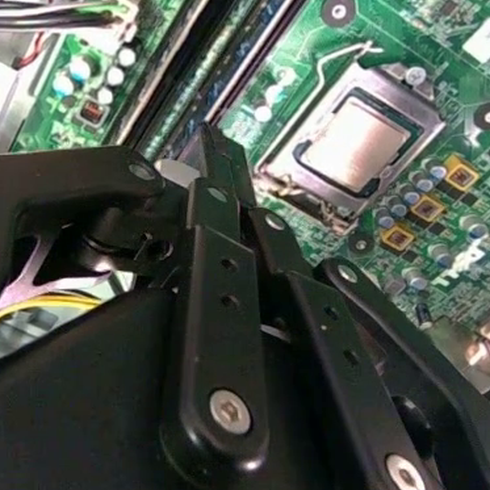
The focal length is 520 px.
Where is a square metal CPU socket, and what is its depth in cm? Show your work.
Position in the image: (351, 141)
Edges: (295, 201), (404, 84)
Apparent size = √((404 - 295)² + (201 - 84)²) = 160 px
Real size ≈ 6.4 cm
Distance from the camera = focal length · real size / apparent size = 520 · 6.4 / 160 = 20.8 cm
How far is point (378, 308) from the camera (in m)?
0.115
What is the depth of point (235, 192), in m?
0.139
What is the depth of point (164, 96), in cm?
20.0
